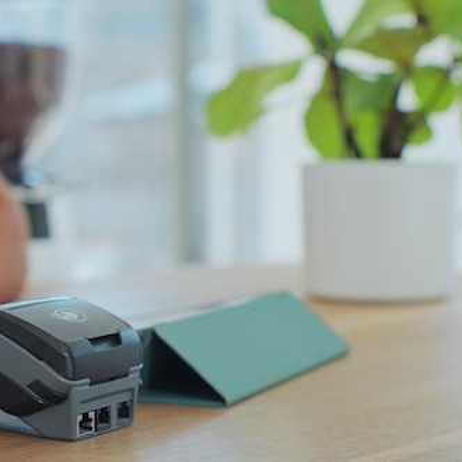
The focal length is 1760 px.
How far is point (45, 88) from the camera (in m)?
2.042
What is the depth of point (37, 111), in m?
2.031
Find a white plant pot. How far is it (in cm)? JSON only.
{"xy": [378, 230], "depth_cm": 161.4}
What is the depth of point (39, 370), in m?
1.061
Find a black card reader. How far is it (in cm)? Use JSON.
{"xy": [9, 367], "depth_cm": 107.1}
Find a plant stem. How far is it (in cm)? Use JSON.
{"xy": [340, 108], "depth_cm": 162.4}
